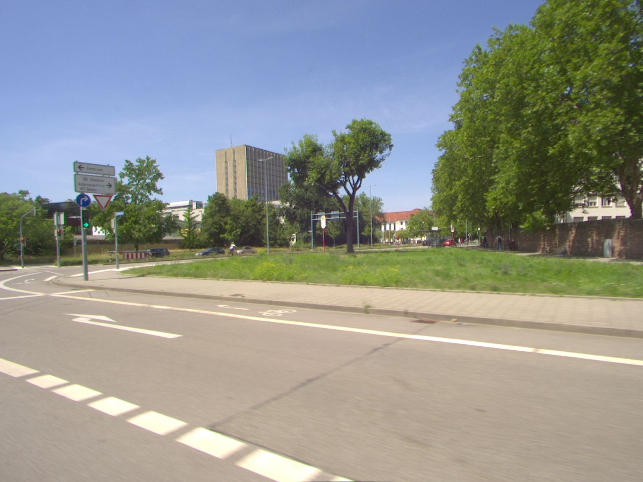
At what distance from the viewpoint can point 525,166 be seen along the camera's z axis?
80.2 ft

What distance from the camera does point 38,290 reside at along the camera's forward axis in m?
16.1

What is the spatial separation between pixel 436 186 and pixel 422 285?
1656 inches

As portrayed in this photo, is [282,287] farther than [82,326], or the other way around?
[282,287]

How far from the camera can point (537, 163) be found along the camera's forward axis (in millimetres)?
25596

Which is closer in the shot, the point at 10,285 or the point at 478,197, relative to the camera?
the point at 10,285

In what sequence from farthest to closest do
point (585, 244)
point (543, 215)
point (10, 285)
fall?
1. point (543, 215)
2. point (585, 244)
3. point (10, 285)

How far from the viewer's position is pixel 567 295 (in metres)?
9.33

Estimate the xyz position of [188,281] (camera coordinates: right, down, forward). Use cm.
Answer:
(-537, 161, 1637)

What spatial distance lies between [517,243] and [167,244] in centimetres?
6373

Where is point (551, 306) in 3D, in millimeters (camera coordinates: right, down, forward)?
(5109, 1394, 8457)

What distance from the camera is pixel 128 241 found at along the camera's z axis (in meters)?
65.1

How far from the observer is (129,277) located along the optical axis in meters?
19.1

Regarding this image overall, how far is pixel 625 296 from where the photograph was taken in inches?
341

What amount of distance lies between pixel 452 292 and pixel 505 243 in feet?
121

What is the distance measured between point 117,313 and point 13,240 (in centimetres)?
5036

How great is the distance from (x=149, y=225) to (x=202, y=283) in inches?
1871

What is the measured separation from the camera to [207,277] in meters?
17.1

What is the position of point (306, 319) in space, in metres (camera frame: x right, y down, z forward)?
(-0.32, 1.65, 8.56)

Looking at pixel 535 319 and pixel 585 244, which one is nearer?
pixel 535 319

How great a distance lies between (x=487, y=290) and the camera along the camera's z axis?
10542mm

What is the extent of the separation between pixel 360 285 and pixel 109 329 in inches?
284

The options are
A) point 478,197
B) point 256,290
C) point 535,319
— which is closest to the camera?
point 535,319
